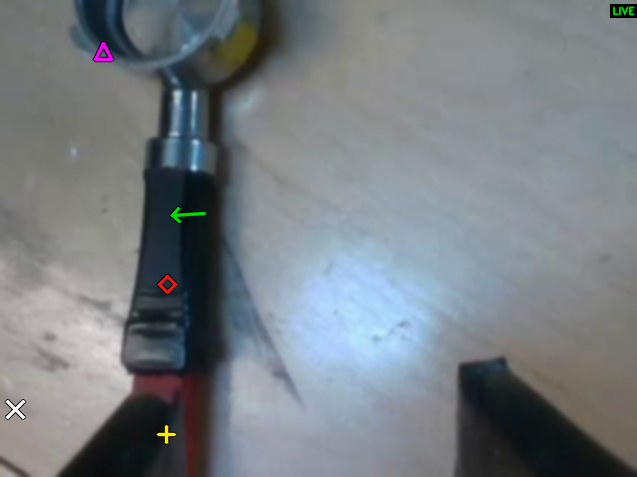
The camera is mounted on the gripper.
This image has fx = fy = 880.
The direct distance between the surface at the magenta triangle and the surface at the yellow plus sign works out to 22 cm.
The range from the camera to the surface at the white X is 34 cm.
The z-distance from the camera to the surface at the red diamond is 30 cm.
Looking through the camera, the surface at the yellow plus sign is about 11 cm away.
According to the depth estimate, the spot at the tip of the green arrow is 30 cm from the camera.
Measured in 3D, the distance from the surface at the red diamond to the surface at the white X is 9 cm.
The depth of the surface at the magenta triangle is 30 cm.
